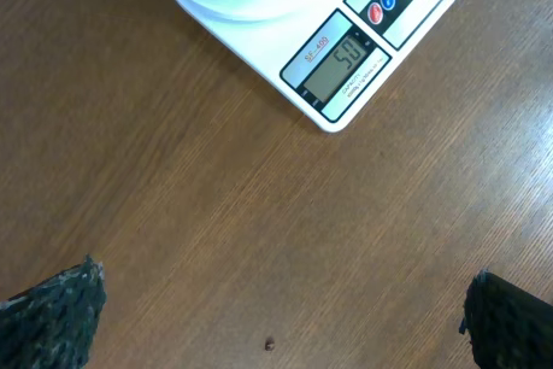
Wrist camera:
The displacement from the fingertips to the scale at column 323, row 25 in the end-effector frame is 2cm right, 3cm up and 23cm forward.
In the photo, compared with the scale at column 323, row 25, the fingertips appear lower.
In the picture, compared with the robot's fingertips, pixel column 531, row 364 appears lower.
